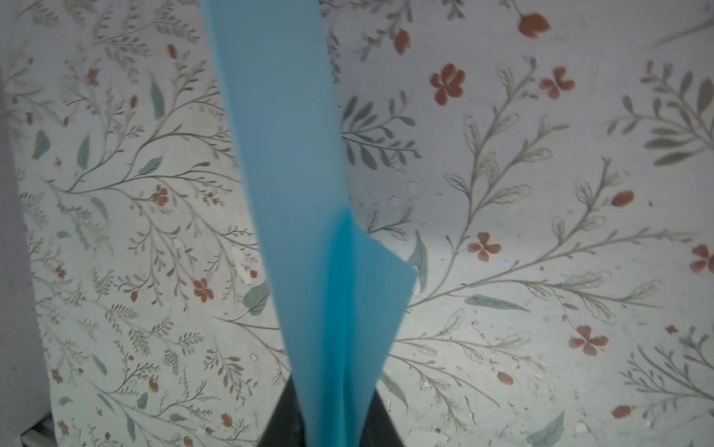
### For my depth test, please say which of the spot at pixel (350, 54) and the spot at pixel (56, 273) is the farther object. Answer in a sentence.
My answer is the spot at pixel (56, 273).

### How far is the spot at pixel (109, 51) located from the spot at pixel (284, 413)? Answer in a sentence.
They're about 265 millimetres apart.

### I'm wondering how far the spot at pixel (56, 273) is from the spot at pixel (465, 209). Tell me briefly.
374 millimetres

